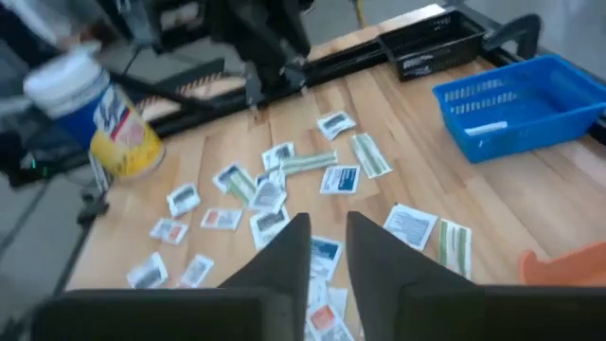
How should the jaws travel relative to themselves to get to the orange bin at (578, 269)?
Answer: 21.4cm to the right, 10.4cm down and 10.7cm forward to get there.
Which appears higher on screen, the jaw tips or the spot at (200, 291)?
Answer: In the picture, the jaw tips appear higher than the spot at (200, 291).
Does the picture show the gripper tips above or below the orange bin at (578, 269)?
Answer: The gripper tips appear above the orange bin at (578, 269) in the picture.
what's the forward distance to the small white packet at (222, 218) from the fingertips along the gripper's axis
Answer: Approximately 29.3cm.
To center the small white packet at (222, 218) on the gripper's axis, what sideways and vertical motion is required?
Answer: In the gripper's own frame, pointing the fingers straight at the small white packet at (222, 218) calls for a shift of 12.4cm to the left and 16.1cm down.
